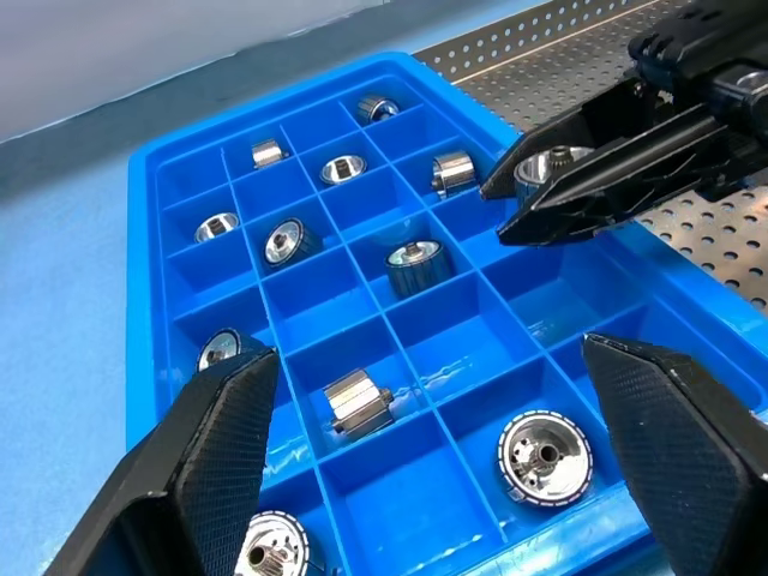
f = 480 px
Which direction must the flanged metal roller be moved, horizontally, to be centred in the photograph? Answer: left
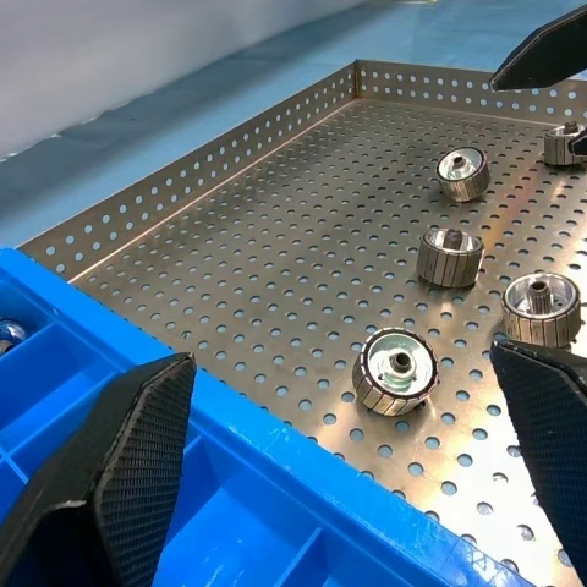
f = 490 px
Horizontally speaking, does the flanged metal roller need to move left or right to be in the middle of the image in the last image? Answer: left
